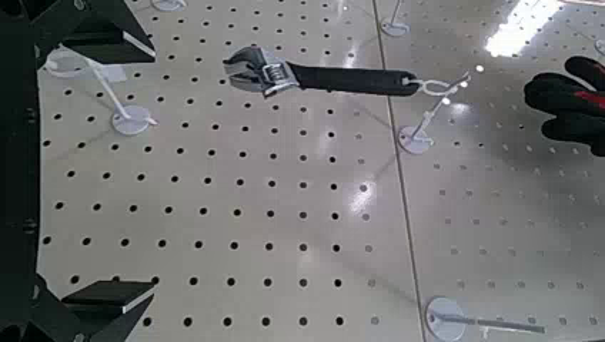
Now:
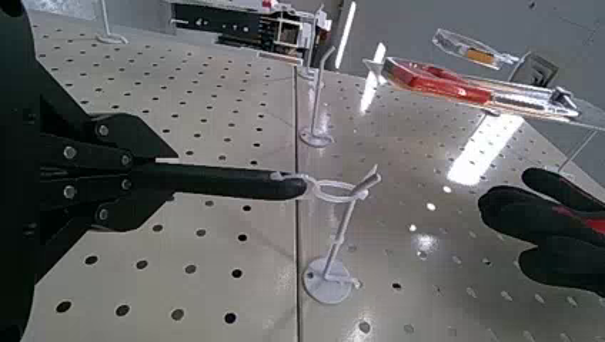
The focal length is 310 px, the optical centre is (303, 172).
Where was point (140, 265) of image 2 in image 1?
[302, 133]
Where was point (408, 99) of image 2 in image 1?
out of view
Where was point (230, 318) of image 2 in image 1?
[360, 161]
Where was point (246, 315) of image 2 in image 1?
[369, 159]
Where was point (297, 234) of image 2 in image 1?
[390, 110]
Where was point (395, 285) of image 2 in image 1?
[456, 143]
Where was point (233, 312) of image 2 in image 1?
[362, 158]
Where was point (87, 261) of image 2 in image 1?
[273, 131]
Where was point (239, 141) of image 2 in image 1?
[335, 36]
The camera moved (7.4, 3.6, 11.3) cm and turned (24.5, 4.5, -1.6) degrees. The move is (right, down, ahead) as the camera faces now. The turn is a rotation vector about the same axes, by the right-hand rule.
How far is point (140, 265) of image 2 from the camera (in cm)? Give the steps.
Match in image 1: (302, 133)
Lens distortion: small
With the camera's turn undone = (302, 133) rotated by (-24.5, -4.5, 1.6) degrees = (276, 269)
Shift in x = 276 - 140 = 136 px
Pixels from centre = 276 - 303 = -27 px
Depth = (focal length * move right - pixels from centre * move ahead) / shift = (310 * 7.4 - (-27) * 11.3) / 136 = (2294 - (-305.1)) / 136 = 2599.1 / 136 = 19.1 cm
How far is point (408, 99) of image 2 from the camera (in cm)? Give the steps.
Match in image 1: out of view, so can't triangulate
Depth by eye ~ 48.5 cm
